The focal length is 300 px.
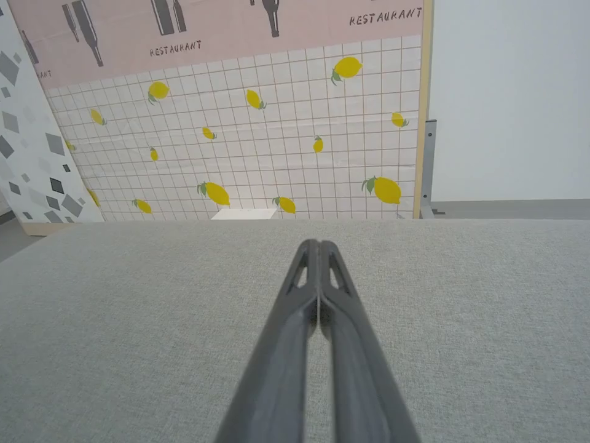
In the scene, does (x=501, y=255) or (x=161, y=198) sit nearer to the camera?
(x=501, y=255)

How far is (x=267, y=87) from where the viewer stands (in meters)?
0.863

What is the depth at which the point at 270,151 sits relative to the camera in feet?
3.122

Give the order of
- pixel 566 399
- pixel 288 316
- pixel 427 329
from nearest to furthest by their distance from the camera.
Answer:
pixel 288 316
pixel 566 399
pixel 427 329

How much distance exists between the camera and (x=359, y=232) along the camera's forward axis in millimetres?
416

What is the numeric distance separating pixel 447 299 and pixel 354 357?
0.253 m

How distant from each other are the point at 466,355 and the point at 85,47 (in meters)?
1.229

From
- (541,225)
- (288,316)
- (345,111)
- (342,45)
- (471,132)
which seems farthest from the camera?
(471,132)

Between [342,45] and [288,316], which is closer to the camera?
[288,316]

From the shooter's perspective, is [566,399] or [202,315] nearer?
[566,399]

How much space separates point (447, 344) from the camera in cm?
23.7

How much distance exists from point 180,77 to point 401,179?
0.721m

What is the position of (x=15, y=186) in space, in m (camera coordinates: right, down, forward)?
(-1.213, -0.151, 1.327)

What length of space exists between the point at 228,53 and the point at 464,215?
0.927m

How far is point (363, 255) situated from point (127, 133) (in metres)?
1.007

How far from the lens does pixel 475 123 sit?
91.9cm

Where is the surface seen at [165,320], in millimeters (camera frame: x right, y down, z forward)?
(-129, 99, 310)

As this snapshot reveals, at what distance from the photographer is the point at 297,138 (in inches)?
35.75

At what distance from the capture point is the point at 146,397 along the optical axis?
0.790ft

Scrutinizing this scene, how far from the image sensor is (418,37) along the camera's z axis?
0.712 metres

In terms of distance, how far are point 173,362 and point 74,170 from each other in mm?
1231

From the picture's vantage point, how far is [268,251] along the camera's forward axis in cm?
39.7

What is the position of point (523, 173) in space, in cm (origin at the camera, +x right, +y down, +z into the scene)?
(74.4, -15.7, 94.8)
